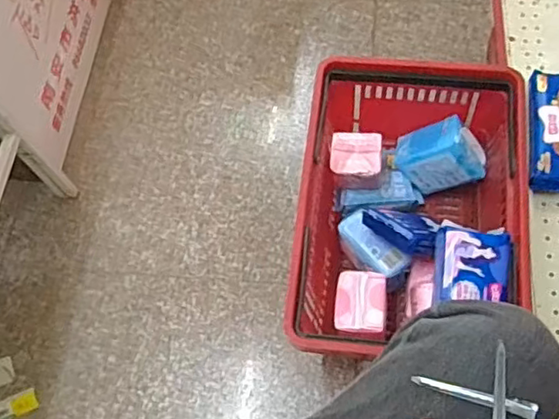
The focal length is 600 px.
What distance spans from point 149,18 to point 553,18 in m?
0.73

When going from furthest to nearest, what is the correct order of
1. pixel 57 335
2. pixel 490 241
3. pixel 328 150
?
pixel 57 335 > pixel 328 150 > pixel 490 241

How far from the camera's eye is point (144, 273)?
988 millimetres

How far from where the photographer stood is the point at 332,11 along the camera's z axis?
1164 mm

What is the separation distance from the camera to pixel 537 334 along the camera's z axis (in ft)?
1.42

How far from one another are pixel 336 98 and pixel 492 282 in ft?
1.31

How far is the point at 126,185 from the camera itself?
1061 millimetres

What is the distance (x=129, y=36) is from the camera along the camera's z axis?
3.880ft

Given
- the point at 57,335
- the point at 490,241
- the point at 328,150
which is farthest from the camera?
the point at 57,335

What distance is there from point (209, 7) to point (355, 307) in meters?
0.69

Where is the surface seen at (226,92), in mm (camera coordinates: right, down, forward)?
(-94, -211, 1114)

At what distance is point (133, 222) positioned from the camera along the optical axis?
1.03 meters

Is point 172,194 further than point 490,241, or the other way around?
point 172,194

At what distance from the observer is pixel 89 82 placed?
3.813ft

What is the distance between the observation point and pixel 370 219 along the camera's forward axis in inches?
33.89

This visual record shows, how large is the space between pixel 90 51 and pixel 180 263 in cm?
45.1

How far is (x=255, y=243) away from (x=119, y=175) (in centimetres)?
27.4

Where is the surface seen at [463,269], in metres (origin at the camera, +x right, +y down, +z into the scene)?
(0.231, 0.076, 0.738)

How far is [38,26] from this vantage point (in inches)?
38.58

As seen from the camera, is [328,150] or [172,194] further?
[172,194]

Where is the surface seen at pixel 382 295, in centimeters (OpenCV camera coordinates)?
(14.5, 12.1, 83.2)

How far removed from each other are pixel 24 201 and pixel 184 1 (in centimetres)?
49.1

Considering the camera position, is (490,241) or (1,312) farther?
(1,312)
